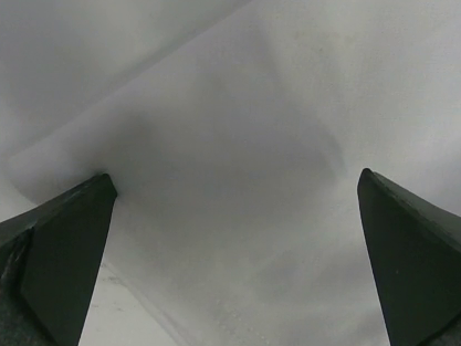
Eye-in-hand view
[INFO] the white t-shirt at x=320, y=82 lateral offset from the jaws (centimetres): 3.0 right
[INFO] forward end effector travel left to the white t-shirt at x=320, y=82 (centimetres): 2.7
